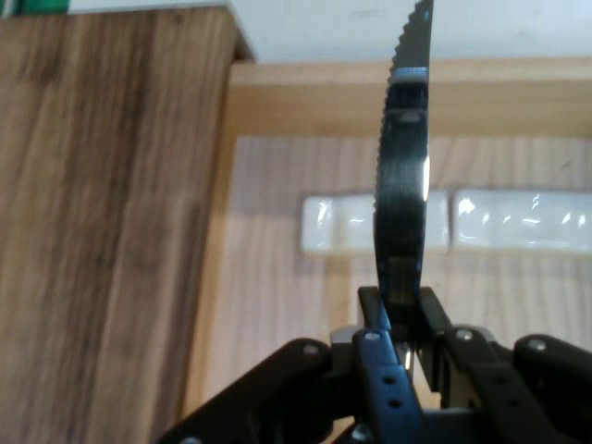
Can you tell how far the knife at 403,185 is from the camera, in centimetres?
15.1 centimetres
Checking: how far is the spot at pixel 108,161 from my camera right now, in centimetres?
35.2 centimetres
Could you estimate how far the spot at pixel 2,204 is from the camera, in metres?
0.359 metres
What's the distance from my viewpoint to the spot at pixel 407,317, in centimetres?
17.0 centimetres
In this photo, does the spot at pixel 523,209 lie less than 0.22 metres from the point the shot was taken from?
no
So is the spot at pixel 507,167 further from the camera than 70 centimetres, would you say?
no
